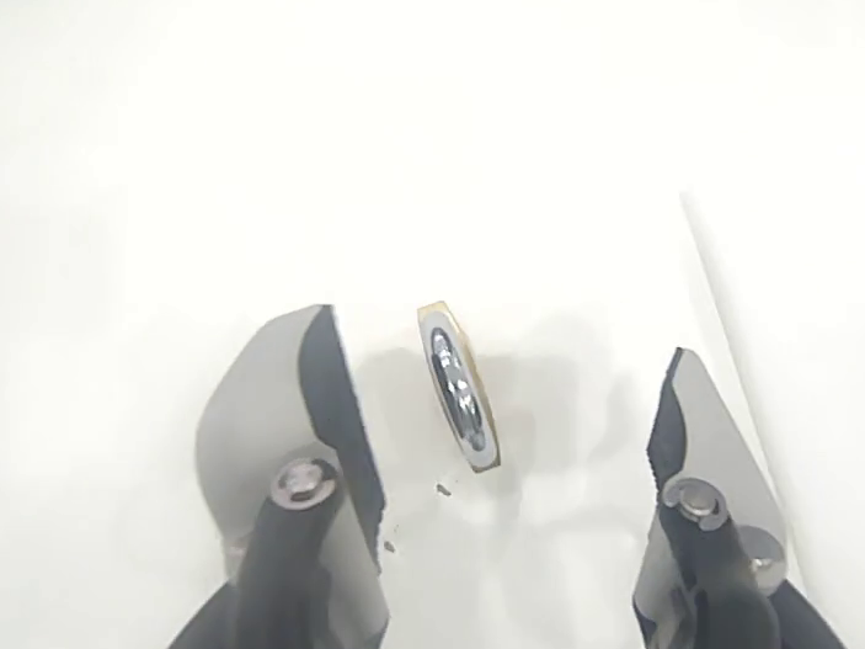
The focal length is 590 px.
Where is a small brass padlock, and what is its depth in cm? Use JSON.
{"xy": [459, 384], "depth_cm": 12.2}
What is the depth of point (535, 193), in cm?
18.6
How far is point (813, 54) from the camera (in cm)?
19.5
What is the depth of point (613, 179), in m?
0.188
